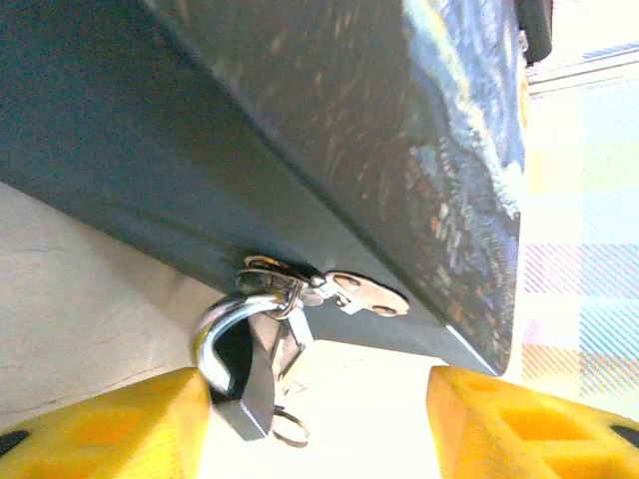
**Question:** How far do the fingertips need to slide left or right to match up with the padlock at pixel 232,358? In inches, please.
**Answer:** 0.9 left

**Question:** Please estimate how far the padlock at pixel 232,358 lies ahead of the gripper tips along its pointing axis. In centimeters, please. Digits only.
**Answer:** 0.9

